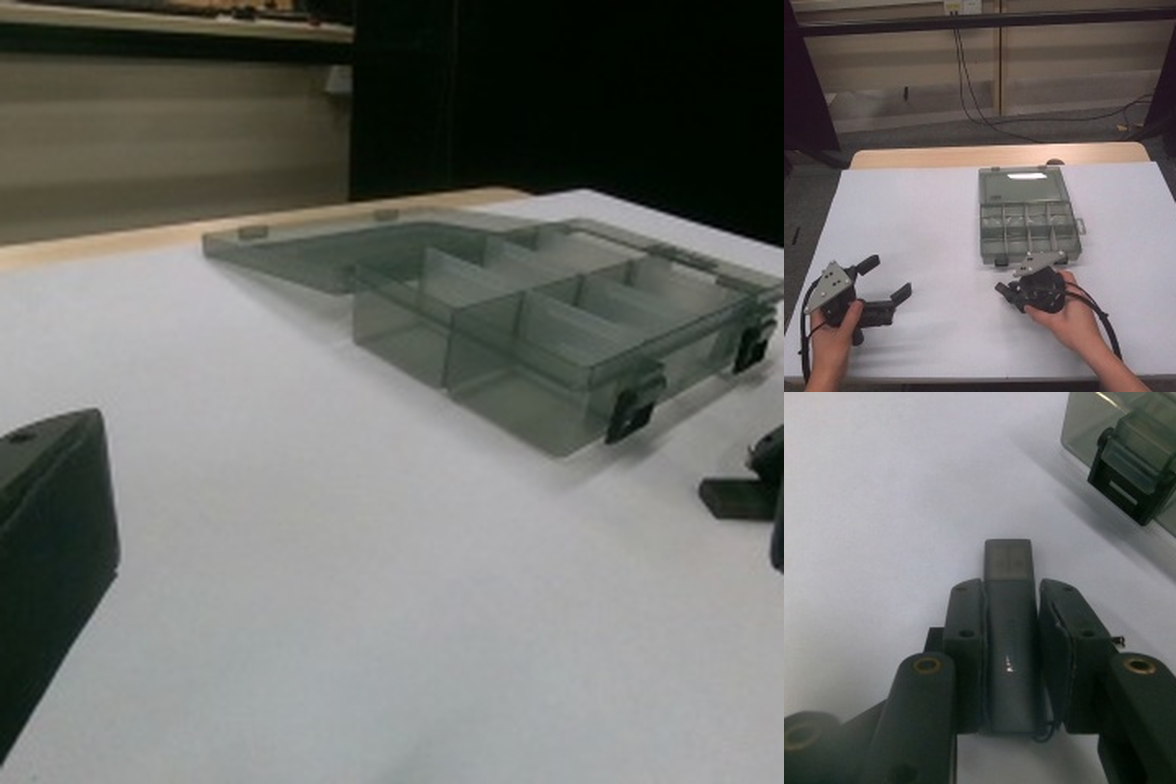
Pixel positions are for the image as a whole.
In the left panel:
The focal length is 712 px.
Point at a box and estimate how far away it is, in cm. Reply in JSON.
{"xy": [560, 318], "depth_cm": 30.8}
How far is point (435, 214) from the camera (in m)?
0.560
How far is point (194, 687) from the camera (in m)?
0.171
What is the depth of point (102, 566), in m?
0.087
